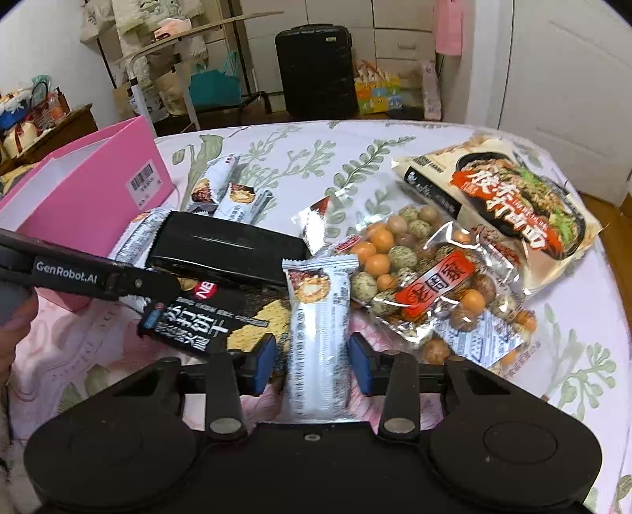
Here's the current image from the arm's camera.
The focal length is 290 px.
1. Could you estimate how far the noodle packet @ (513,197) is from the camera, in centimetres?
Somewhere near 18.1 cm.
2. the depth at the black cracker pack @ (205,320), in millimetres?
185 mm.
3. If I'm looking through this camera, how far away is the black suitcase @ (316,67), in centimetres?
120.7 cm, roughly.
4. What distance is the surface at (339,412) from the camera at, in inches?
Roughly 5.1 in.
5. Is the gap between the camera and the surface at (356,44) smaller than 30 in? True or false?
false
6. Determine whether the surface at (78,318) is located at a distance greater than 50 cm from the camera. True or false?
false
